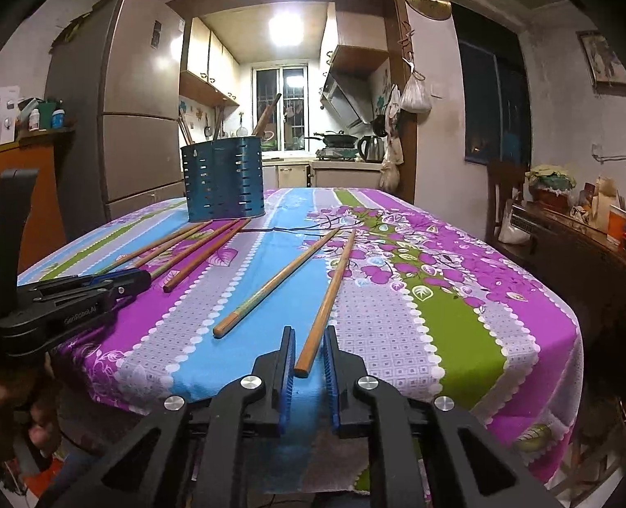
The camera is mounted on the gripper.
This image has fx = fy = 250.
Report the depth difference of point [125, 120] with respect to point [270, 407].
A) 0.409 meters
B) 0.627 meters
B

Distance to point [158, 317] exceeds distance to point [219, 372] by how much?
A) 0.013 meters
B) 0.007 meters
C) 0.023 meters
D) 0.041 meters
D

Camera distance of point [156, 165]?
A) 4.133 meters
B) 0.959 meters
C) 1.991 meters
B

Work out which of point [131, 117] and point [265, 69] is closer to the camera.
A) point [265, 69]
B) point [131, 117]
B

What distance is there between point [125, 120] and point [265, 69]?
A) 5.579 meters
B) 10.229 meters
C) 3.042 meters
C

What's the spatial distance between point [131, 117] and point [219, 372]?
A) 1.112 meters
B) 5.107 meters
C) 10.947 meters
D) 2.383 meters
A

